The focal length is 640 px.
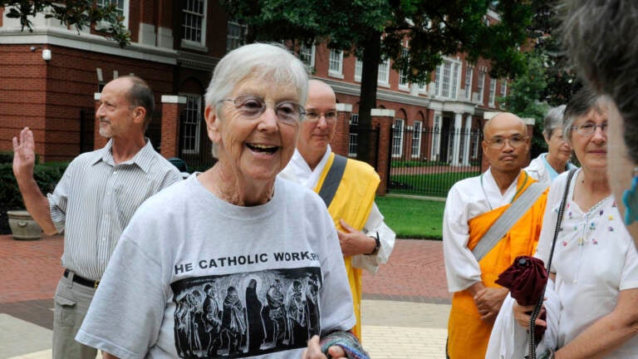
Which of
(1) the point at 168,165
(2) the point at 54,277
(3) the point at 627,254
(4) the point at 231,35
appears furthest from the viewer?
(4) the point at 231,35

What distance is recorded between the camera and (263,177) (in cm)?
210

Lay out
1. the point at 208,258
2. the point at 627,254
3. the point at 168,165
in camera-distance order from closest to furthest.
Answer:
the point at 208,258 < the point at 627,254 < the point at 168,165

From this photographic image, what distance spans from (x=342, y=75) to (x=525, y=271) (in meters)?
35.3

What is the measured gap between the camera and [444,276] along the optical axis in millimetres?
10523

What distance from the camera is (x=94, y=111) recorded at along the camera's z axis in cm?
2308

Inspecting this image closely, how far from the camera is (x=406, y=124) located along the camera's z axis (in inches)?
1759

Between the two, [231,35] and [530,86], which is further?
[530,86]

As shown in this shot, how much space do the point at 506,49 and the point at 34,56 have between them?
16750mm

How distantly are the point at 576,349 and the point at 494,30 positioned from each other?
22651 mm

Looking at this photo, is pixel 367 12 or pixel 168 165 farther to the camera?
pixel 367 12

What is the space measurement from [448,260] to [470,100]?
161 feet

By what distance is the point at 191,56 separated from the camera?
26.8 meters

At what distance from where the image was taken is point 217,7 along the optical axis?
2816 cm

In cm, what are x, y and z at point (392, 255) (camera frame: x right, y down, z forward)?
(141, 146, 1227)

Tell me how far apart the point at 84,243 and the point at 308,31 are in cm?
1846

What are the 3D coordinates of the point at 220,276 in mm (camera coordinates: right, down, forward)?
(-308, 303, 1999)

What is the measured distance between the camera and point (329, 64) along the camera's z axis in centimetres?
3616

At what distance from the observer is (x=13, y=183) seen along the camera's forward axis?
14.2 m

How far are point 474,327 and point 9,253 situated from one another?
9.16 m

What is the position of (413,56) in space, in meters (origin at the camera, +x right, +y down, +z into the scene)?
(3.93, -5.15, 26.62)

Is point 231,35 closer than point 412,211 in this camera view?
No

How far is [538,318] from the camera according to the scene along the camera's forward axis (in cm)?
284
